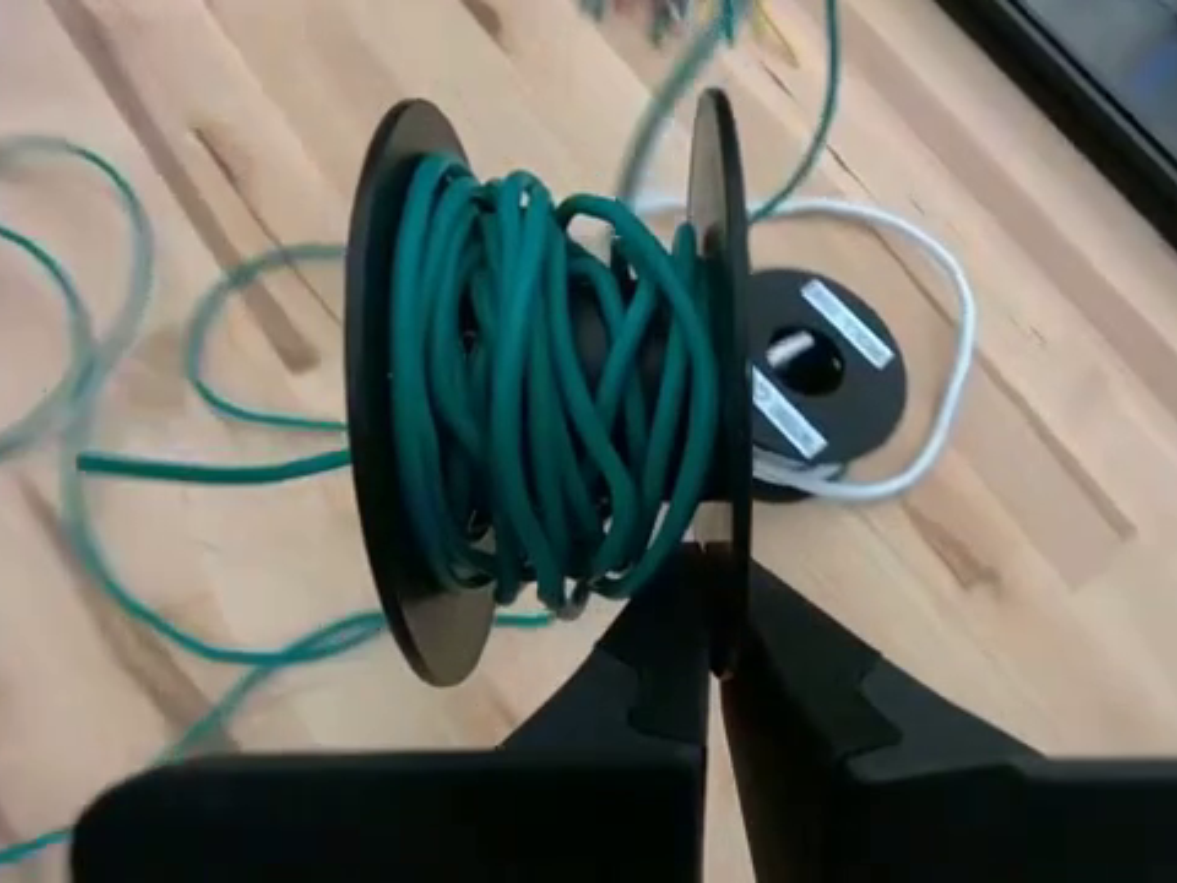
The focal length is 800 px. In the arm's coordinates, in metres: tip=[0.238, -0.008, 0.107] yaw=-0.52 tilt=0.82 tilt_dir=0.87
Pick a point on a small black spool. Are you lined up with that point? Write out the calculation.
Small black spool: at (442, 614)
Going straight down, the gripper lands at: (593, 700)
Offset right in the image ≈ -0.035 m
Offset up in the image ≈ -0.006 m, ignoring height (the point only appears above the landing spot because of the viewpoint)
Image right, in the arm's axes = (cos(yaw), sin(yaw)) = (cos(-0.52), sin(-0.52)) = (0.868, -0.497)
Image up, in the arm's axes = (-sin(yaw), cos(yaw)) = (0.497, 0.868)
Move = offset right × image right + offset up × image up = -0.035 × (0.868, -0.497) + (-0.006) × (0.497, 0.868) = (-0.033, 0.012) m
Target = tip + move = (0.238, -0.008) + (-0.033, 0.012) = (0.205, 0.004) m
Distance to move = √((-0.033)² + 0.012²) = 0.035 m
Lined up (within 0.02 m)? 0.035 ≥ 0.02, so no
